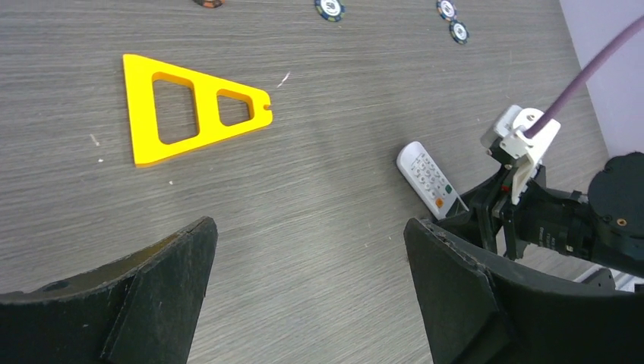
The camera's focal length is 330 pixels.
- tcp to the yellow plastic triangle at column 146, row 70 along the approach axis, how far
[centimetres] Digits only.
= 17.2
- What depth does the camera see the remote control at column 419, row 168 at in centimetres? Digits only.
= 39.5
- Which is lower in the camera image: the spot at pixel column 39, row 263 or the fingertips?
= the spot at pixel column 39, row 263
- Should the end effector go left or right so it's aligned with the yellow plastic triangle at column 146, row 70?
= left
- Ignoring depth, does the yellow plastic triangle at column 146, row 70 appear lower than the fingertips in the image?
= no
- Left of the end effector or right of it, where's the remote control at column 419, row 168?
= right
